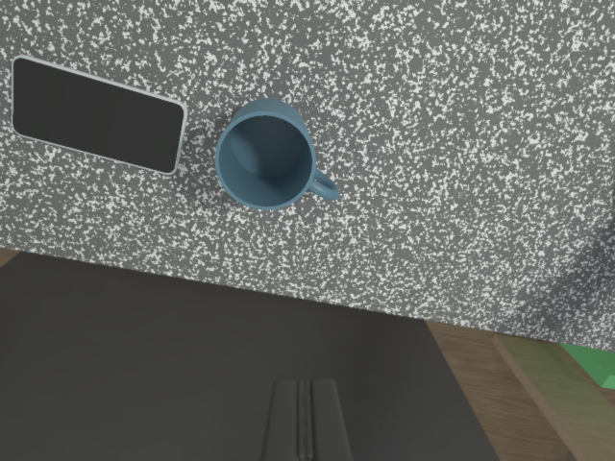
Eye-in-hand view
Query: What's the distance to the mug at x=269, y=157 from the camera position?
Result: The mug at x=269, y=157 sits about 38.6 centimetres away.
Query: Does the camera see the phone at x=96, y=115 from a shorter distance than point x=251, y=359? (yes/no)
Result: Yes.
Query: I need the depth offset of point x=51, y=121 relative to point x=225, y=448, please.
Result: About -28.0 centimetres.
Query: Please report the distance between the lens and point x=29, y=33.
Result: Roughly 33.1 centimetres.
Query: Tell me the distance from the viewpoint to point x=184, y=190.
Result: About 39.9 centimetres.
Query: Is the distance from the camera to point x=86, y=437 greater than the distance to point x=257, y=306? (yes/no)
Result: No.
